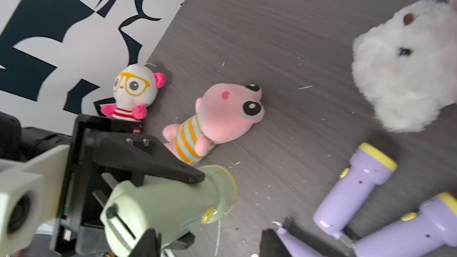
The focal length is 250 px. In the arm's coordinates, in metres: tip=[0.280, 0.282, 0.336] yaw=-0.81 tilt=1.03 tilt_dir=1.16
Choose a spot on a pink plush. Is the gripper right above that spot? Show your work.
Pink plush: pixel (228, 109)
Spot straight below the gripper: (337, 231)
Error right in the image ≈ -0.124 m
Error up in the image ≈ 0.165 m
Image right, in the arm's axes = (cos(yaw), sin(yaw)) = (cos(-0.81), sin(-0.81)) = (0.689, -0.724)
Image up, in the arm's axes = (-sin(yaw), cos(yaw)) = (0.724, 0.689)
Move = error right * image right + error up * image up = -0.124 * (0.689, -0.724) + 0.165 * (0.724, 0.689) = (0.034, 0.203) m
New position = tip + move = (0.280, 0.282) + (0.034, 0.203) = (0.314, 0.485) m
Length of the move = sqrt(0.034^2 + 0.203^2) = 0.206 m
Lined up (within 0.02 m)? 0.206 >= 0.02, so no
